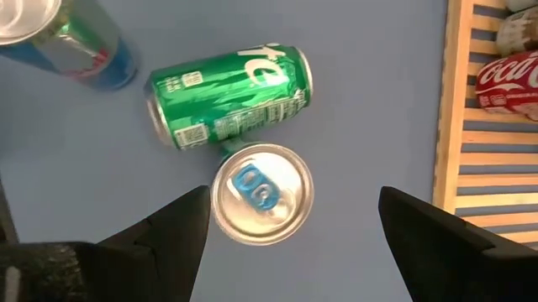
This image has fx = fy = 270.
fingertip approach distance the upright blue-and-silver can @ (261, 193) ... 0.015 m
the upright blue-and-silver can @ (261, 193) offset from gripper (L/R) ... 0.015 m left
